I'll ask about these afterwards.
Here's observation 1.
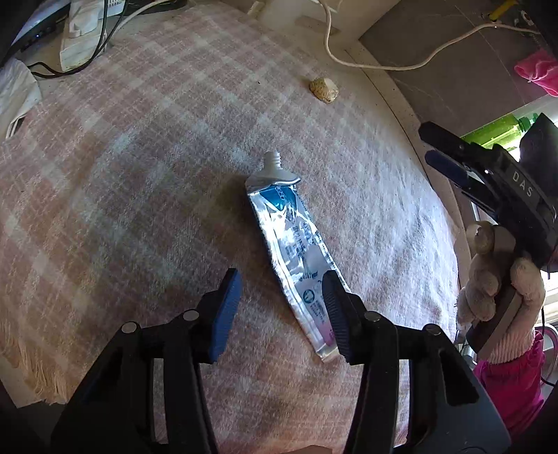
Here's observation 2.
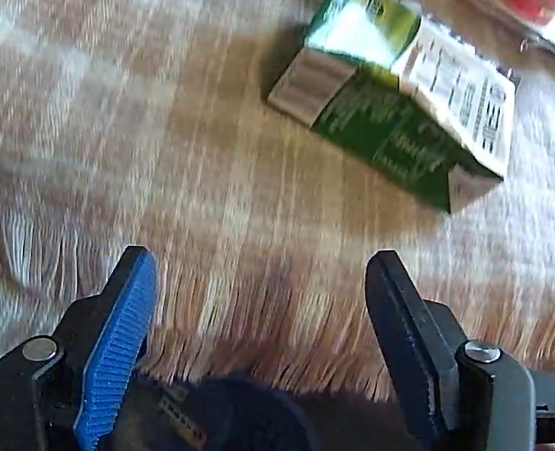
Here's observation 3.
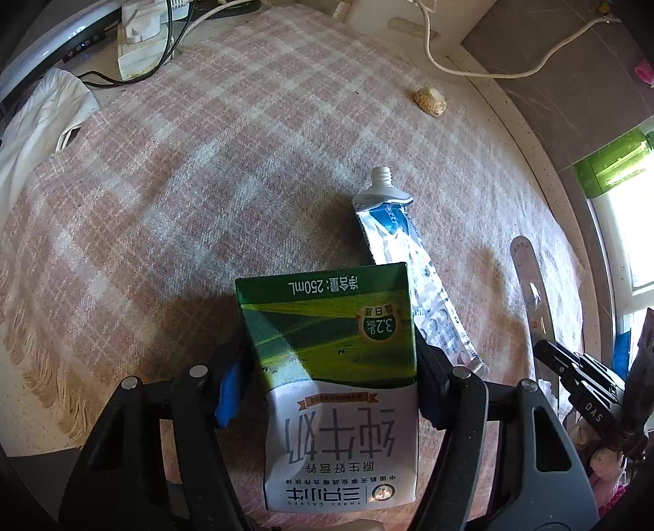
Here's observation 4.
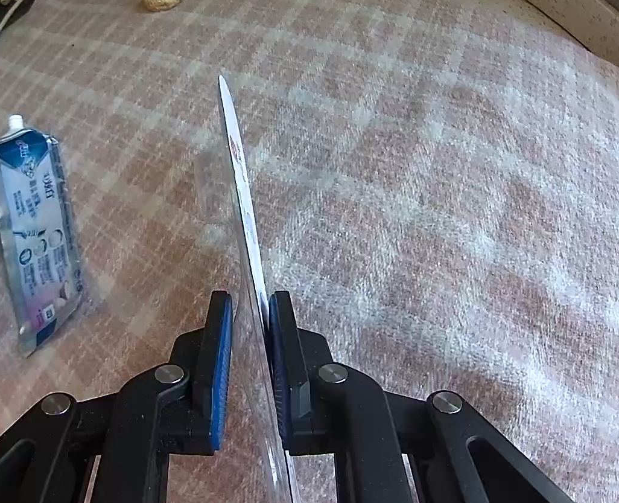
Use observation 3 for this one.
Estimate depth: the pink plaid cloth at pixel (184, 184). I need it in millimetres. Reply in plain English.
120 mm from the camera.

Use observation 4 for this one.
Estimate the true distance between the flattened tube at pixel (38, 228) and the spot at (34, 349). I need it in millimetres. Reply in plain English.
About 76 mm, straight-line.

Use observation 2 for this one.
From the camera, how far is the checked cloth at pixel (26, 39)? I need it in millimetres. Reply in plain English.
About 161 mm from the camera.

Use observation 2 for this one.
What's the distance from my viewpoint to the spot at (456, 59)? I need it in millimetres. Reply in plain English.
The spot at (456, 59) sits about 199 mm away.

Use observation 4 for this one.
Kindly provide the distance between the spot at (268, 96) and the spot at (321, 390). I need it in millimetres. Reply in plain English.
Close to 172 mm.

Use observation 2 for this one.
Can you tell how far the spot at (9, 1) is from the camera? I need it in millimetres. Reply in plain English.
Close to 159 mm.

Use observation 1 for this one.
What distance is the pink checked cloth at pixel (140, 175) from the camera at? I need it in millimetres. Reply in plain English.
It's roughly 114 mm from the lens.

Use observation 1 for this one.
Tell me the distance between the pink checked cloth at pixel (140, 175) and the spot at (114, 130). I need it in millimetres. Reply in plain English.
Looks like 44 mm.

